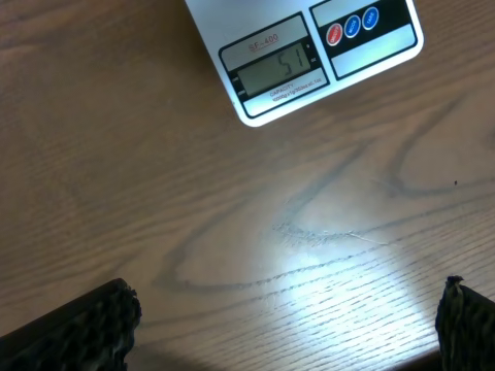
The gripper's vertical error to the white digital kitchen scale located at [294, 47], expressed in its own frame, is 5.5 centimetres up.
